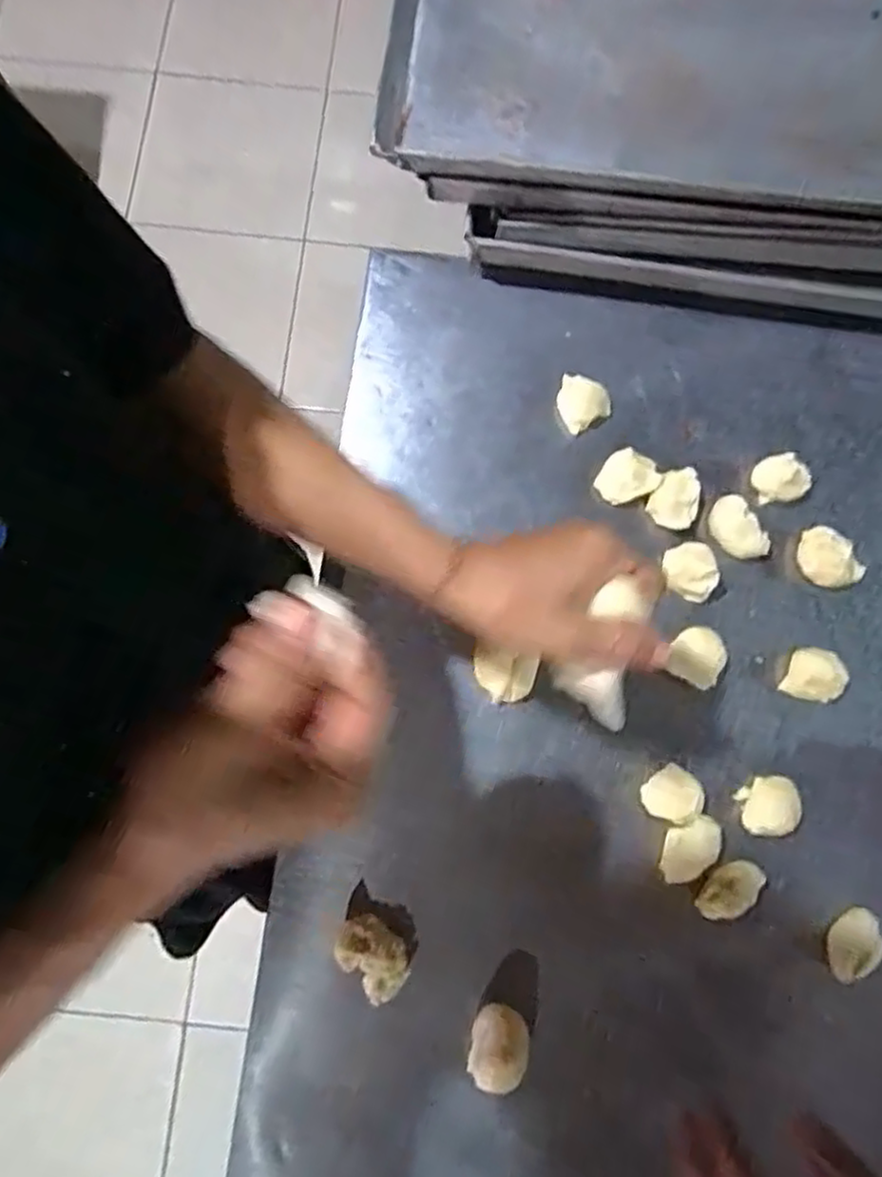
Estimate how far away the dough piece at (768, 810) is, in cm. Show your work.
Endpoints: (733, 798), (801, 799)
Actual span ≈ 5.2 cm
Apparent span = √((801 − 733)² + (799 − 798)²) = 68 px
Focal length ≈ 700 px
Distance = focal length × actual span ÷ apparent span = 700 × 5.2 ÷ 68 = 53.5 cm
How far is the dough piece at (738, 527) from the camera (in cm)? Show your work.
Endpoints: (738, 494), (738, 559)
Actual span ≈ 5.2 cm
Apparent span = 559 − 494 = 65 px
Distance = focal length × actual span ÷ apparent span = 700 × 5.2 ÷ 65 = 56.0 cm
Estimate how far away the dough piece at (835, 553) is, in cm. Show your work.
Endpoints: (797, 567), (865, 567)
Actual span ≈ 5.5 cm
Apparent span = 865 − 797 = 68 px
Distance = focal length × actual span ÷ apparent span = 700 × 5.5 ÷ 68 = 56.6 cm
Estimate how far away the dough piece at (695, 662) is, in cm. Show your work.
Endpoints: (671, 641), (723, 670)
Actual span ≈ 4.7 cm
Apparent span = √((723 − 671)² + (670 − 641)²) = 60 px
Distance = focal length × actual span ÷ apparent span = 700 × 4.7 ÷ 60 = 54.8 cm
